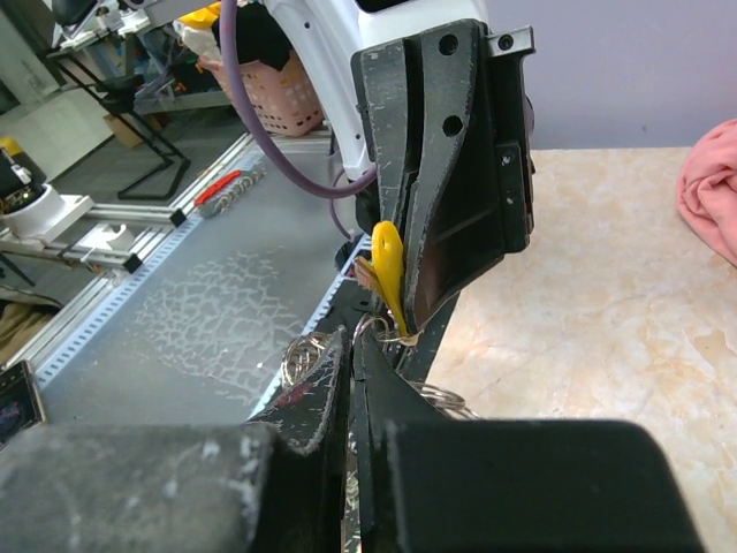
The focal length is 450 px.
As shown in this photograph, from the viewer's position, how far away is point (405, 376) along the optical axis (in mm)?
485

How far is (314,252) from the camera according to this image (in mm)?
654

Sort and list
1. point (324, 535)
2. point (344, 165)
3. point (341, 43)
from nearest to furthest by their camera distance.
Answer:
1. point (324, 535)
2. point (341, 43)
3. point (344, 165)

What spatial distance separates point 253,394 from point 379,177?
0.39 m

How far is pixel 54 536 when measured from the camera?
0.095 feet

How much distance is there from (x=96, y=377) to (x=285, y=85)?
0.60 meters

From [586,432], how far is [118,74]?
11.947 feet

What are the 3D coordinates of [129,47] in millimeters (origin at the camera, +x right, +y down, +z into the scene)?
(-1465, -1426, 2738)

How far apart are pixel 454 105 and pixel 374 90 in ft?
0.12

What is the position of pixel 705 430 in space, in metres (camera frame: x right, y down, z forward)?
(0.269, 0.120, 0.356)

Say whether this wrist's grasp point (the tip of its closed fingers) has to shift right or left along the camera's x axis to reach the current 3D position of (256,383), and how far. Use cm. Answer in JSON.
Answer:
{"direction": "left", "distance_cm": 12.4}

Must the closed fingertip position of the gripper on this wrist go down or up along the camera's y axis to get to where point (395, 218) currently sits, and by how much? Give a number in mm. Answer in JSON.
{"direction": "up", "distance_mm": 43}

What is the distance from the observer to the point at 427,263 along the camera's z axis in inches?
6.41

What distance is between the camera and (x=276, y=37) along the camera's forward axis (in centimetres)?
78.0

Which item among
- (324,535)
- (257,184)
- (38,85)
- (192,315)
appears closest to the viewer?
(324,535)

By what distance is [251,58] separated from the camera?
810mm

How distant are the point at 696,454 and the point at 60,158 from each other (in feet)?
14.87

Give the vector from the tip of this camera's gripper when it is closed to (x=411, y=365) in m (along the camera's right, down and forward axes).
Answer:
(0.051, 0.073, 0.342)

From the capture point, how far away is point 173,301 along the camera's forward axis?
66.8 centimetres

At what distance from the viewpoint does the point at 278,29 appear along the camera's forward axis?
76.9cm

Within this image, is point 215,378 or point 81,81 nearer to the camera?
point 215,378

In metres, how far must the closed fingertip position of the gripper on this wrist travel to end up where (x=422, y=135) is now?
0.09

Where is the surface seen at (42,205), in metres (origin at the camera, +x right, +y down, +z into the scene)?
(-0.629, -0.144, 0.861)

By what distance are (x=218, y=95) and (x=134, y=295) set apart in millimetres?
2688

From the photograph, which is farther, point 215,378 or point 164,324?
point 164,324

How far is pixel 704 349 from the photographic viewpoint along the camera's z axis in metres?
0.40

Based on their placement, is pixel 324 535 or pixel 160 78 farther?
pixel 160 78
